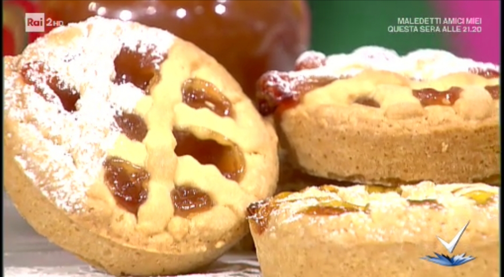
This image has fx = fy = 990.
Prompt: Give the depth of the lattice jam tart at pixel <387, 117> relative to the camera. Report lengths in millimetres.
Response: 420

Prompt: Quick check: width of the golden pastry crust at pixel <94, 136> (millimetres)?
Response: 116

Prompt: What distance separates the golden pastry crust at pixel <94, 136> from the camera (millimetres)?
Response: 399

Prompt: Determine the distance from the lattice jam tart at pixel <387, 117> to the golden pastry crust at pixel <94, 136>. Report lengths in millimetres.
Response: 123

